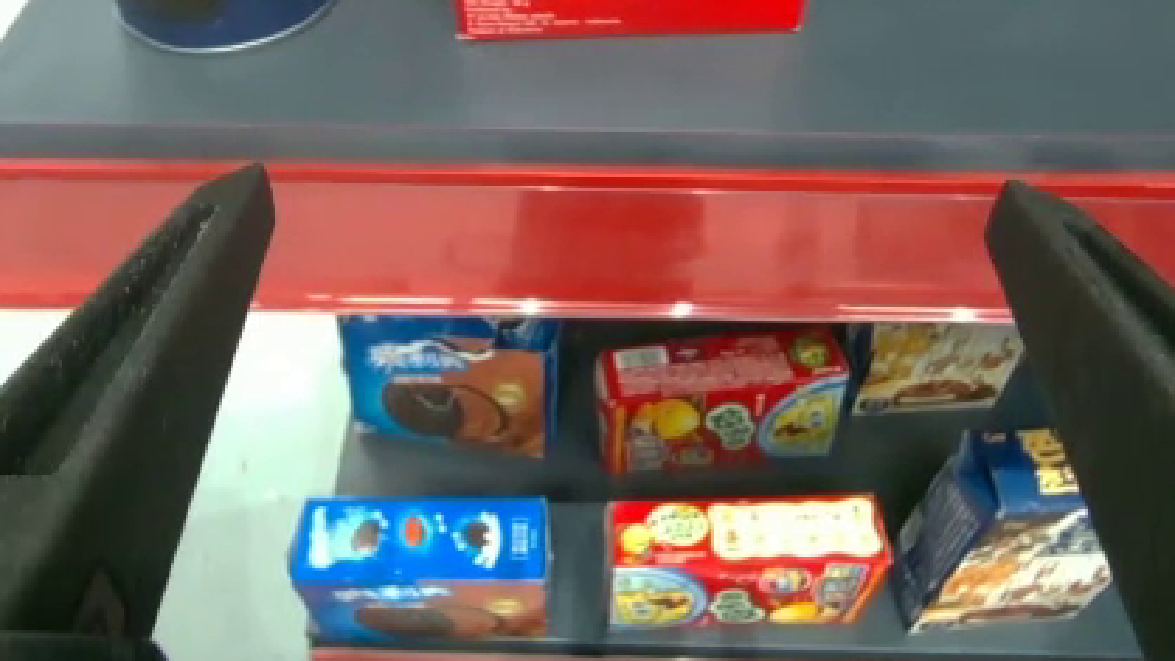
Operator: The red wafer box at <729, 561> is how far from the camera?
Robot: 49.2 centimeters.
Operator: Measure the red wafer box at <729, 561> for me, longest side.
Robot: 14.7 centimeters.
